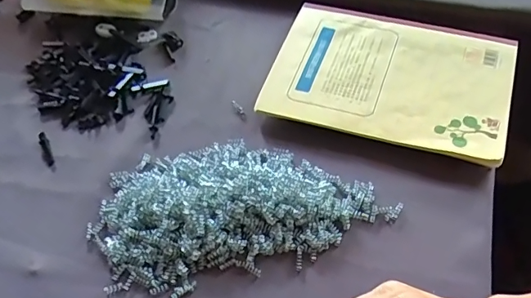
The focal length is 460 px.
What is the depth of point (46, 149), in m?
0.394
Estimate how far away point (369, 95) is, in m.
0.397
